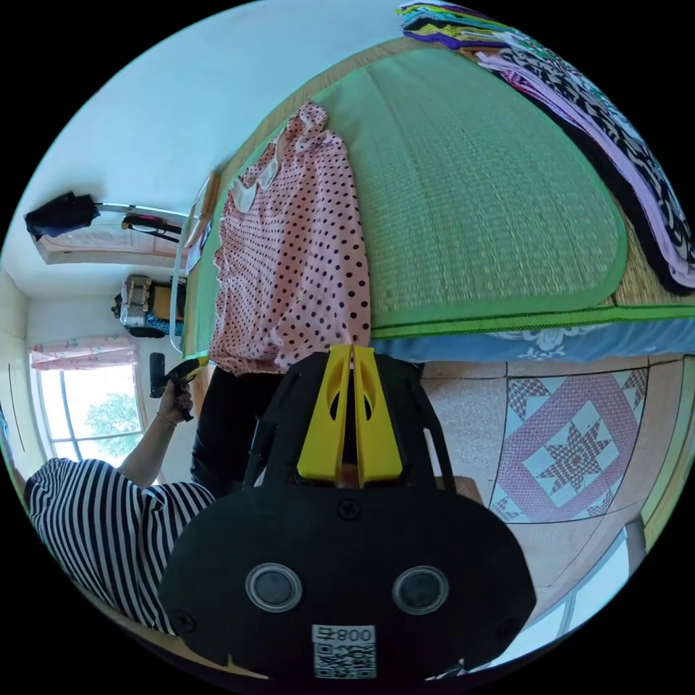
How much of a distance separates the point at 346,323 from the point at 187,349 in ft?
5.054

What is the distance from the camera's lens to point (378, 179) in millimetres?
308

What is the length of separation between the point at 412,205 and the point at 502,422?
1088 mm

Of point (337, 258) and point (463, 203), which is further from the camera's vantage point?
point (337, 258)

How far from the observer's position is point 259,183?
0.595 meters

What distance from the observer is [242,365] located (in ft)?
2.002

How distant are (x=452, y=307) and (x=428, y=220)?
0.467 feet

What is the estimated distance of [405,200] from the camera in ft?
0.921

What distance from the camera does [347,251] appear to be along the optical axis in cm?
33.5

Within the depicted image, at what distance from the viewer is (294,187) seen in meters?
0.449

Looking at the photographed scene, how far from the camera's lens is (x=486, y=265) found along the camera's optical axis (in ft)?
0.723

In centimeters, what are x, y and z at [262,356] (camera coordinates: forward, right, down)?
(53.0, -24.4, 0.7)

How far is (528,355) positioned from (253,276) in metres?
0.711

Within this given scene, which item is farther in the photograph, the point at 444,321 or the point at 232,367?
the point at 232,367

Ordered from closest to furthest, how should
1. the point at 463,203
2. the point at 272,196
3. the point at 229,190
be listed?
the point at 463,203 < the point at 272,196 < the point at 229,190

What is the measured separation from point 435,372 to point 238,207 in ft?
4.251

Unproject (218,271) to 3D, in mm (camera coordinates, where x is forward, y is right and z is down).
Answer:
(768, -599, -371)

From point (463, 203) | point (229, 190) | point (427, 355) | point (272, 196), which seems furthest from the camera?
point (229, 190)

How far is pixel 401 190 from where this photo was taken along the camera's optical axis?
283mm

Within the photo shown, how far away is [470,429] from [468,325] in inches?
38.66

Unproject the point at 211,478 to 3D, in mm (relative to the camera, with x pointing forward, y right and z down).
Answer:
(488, -448, 396)

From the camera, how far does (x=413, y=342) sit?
12.18 inches

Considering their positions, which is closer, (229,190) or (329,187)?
(329,187)
